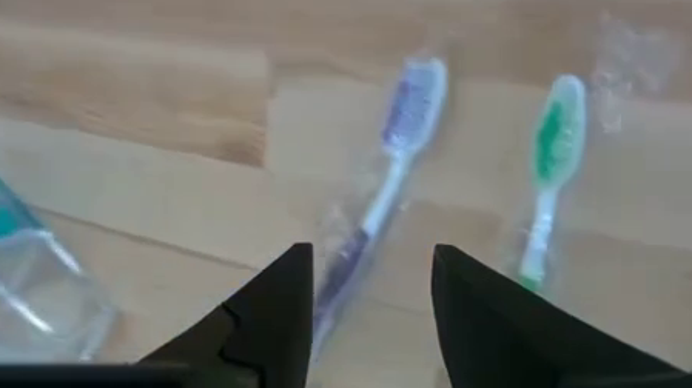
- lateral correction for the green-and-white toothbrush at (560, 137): right
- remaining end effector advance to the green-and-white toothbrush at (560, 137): 5.8 cm
